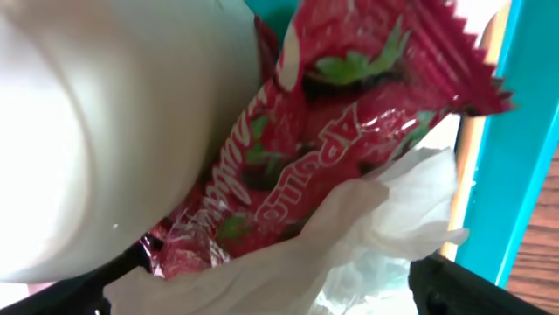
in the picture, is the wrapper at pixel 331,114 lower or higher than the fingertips higher
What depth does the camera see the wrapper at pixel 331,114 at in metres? 0.074 m
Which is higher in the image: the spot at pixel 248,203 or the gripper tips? the spot at pixel 248,203
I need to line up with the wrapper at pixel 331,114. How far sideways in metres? right by 0.014 m
